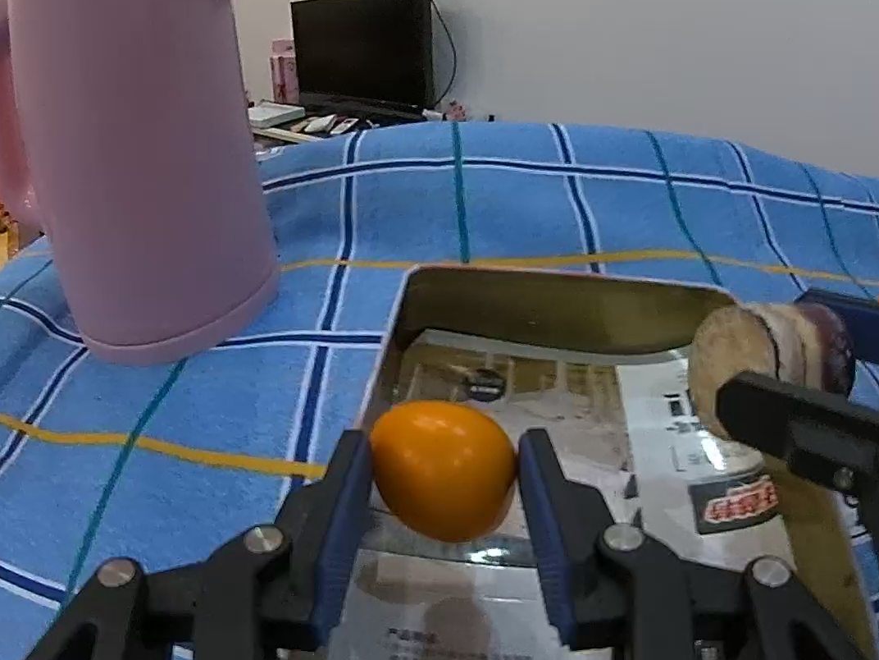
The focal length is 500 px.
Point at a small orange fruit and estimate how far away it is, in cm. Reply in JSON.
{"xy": [447, 465], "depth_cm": 11.1}
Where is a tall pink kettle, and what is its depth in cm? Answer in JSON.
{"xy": [110, 86], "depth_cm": 16.1}
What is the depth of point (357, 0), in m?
1.565
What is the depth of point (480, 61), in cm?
155.2
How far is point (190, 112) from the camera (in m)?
0.192
